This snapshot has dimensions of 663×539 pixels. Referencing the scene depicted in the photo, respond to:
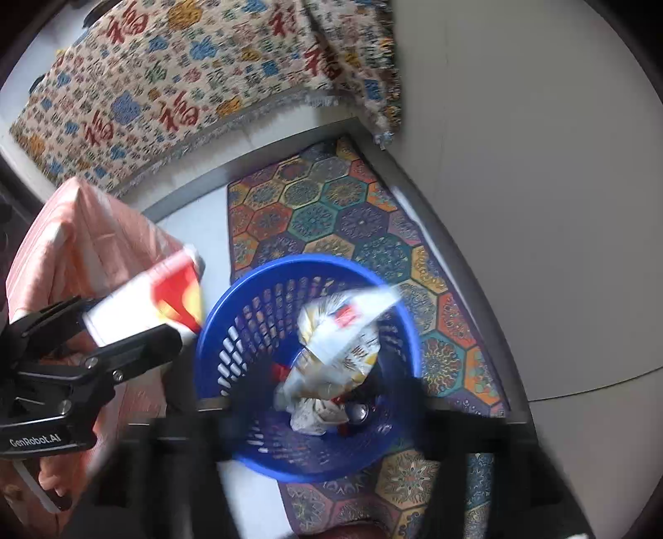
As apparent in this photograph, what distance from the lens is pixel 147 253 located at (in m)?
0.42

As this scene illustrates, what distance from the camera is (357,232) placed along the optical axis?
607 mm

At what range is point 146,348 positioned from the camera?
0.233ft

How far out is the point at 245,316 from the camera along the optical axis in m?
0.32

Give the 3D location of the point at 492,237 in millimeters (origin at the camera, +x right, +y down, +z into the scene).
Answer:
(243, -69, 311)

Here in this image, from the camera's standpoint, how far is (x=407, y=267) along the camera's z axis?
0.54m

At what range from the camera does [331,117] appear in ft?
2.23

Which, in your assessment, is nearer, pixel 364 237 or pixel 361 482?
pixel 361 482

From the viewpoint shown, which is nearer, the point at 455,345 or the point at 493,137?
the point at 493,137

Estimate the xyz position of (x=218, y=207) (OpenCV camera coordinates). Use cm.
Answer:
(-37.2, -26.4, 78.8)

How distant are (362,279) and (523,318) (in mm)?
257

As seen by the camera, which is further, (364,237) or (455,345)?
(364,237)

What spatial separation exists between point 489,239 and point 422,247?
232 millimetres

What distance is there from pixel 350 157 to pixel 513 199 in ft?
2.03

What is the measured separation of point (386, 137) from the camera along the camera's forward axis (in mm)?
455

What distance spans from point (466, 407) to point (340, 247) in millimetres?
449

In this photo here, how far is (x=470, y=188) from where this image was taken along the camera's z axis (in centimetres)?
32.0

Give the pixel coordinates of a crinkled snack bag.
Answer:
[344, 332]
